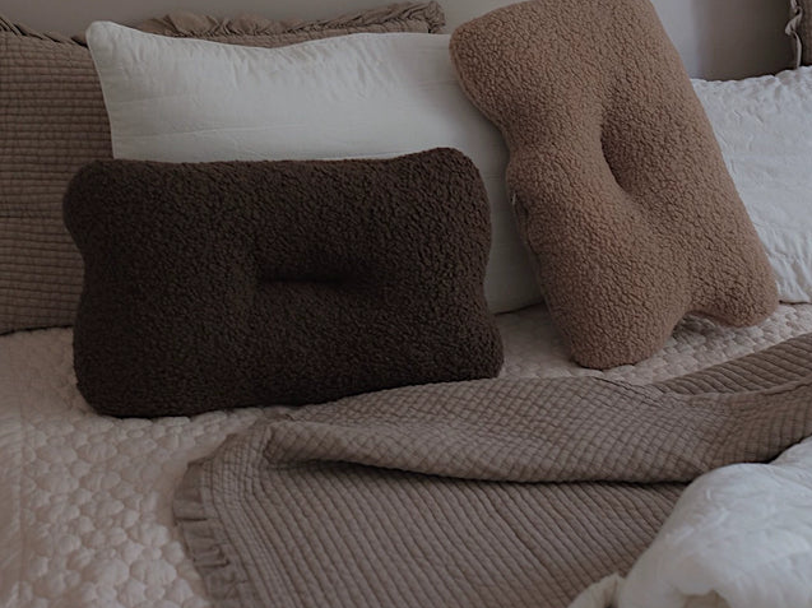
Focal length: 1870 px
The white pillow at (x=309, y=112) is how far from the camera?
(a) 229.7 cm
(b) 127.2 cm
(a)

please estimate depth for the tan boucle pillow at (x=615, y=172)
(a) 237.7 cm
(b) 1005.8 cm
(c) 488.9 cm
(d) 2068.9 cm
(a)

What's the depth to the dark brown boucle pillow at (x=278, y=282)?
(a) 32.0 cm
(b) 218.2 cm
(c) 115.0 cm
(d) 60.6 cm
(b)

